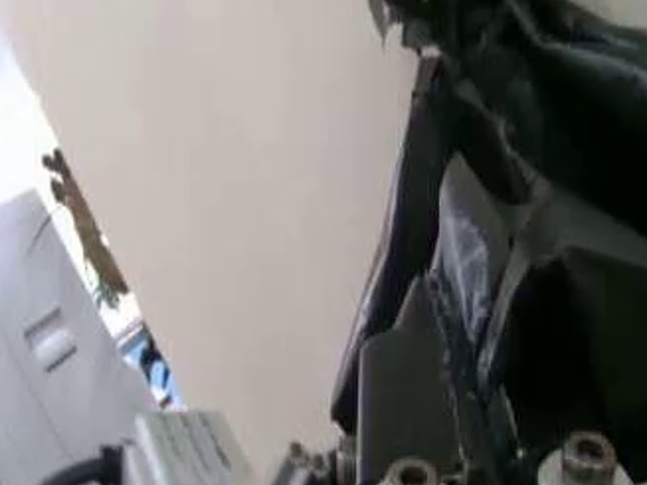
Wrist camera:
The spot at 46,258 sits 132.7 cm from the camera.
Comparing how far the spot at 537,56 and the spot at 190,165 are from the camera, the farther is the spot at 190,165.
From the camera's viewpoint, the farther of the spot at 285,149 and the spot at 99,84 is the spot at 99,84.
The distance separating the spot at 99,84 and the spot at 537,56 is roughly 46.1 cm.
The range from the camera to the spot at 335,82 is 38.6 cm.
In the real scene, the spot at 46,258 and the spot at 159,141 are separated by 87.2 cm, point to point.
